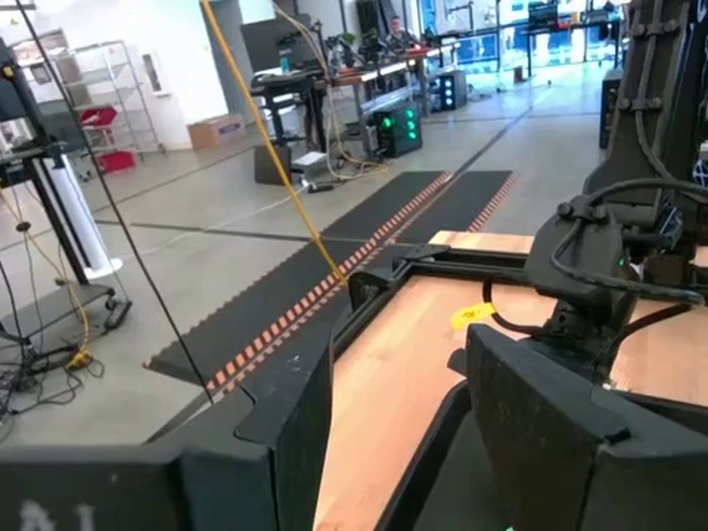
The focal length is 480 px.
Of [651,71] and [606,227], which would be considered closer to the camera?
[606,227]

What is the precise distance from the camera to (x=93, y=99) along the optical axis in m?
5.509

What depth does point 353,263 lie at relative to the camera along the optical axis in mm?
2660

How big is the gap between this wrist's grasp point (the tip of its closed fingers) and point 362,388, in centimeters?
46.9

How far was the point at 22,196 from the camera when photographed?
8.747 feet

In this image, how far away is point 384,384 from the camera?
1.839 ft

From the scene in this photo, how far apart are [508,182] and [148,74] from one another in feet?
14.541

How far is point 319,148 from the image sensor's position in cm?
447.0

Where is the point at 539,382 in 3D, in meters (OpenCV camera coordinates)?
(0.029, 0.019, 0.075)

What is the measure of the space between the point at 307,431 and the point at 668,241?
0.385m

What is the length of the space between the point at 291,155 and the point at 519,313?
13.534 feet

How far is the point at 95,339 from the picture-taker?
2.430 meters

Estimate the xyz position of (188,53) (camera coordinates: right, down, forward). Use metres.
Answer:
(-1.953, -2.489, 5.625)

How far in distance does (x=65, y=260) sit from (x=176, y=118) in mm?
3498

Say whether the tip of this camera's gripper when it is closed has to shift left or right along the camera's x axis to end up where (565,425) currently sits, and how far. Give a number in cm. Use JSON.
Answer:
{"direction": "right", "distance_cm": 1.8}

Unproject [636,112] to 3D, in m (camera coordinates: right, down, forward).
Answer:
(0.234, -0.127, 0.393)

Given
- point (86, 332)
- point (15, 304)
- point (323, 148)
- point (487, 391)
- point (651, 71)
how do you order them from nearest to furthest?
point (487, 391), point (651, 71), point (86, 332), point (15, 304), point (323, 148)

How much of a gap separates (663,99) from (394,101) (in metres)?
4.406

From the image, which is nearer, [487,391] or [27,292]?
[487,391]

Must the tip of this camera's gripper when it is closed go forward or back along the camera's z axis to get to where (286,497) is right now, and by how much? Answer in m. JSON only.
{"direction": "back", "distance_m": 0.044}

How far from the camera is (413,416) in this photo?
1.663ft

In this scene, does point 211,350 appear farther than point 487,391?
Yes

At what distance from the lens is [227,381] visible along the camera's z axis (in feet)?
6.240

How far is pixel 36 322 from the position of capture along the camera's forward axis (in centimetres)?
251.0

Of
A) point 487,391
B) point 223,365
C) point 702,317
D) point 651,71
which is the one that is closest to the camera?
point 487,391

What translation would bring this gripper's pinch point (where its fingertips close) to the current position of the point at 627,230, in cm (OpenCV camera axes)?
(20.6, -4.8, 26.6)

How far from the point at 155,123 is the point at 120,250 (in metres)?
2.893
